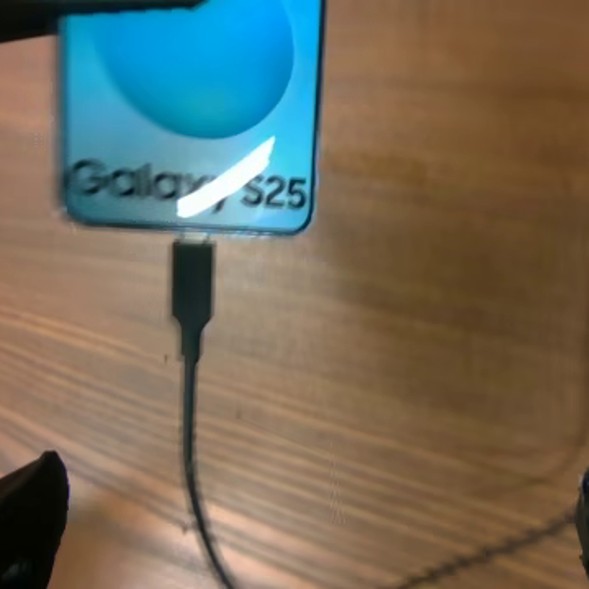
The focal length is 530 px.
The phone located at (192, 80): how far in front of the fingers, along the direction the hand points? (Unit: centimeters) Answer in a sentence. The axial distance from the jaws to the phone located at (192, 80) is 8.0 centimeters.
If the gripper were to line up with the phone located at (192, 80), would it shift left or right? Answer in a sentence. Relative to the end effector, the phone located at (192, 80) falls on the left.
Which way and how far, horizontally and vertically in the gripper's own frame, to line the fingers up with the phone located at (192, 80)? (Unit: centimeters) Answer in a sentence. Aligning the claw with the phone located at (192, 80) in the gripper's own frame takes 3.5 centimeters to the left and 6.4 centimeters up.
